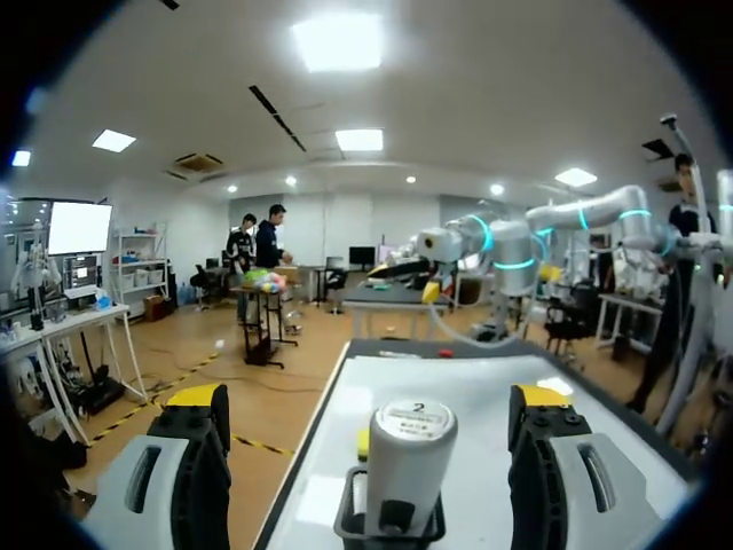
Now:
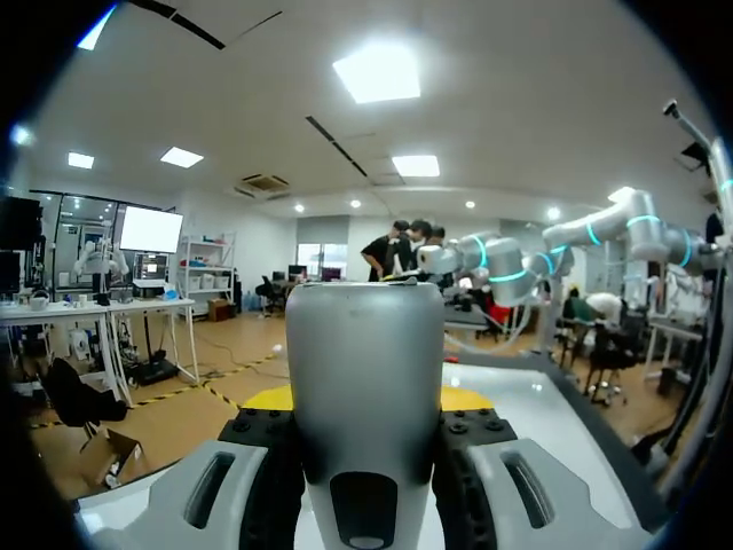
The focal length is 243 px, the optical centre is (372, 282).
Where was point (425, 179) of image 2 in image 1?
[366, 153]
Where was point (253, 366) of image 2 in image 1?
[199, 369]
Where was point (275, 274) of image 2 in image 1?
[209, 261]
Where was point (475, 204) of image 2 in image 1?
[416, 179]
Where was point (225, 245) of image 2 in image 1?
[156, 235]
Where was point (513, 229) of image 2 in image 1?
[456, 205]
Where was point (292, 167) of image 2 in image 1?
[227, 144]
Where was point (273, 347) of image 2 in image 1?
[215, 344]
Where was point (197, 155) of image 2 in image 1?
[130, 136]
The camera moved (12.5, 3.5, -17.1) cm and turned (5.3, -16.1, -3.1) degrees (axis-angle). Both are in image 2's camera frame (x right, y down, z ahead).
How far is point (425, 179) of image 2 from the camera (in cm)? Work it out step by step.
Match in image 1: (366, 153)
Lens distortion: too large to triangulate
Estimated depth: about 356.7 cm
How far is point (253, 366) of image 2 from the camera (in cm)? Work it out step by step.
Match in image 1: (199, 369)
Lens distortion: too large to triangulate
Estimated depth: about 222.1 cm
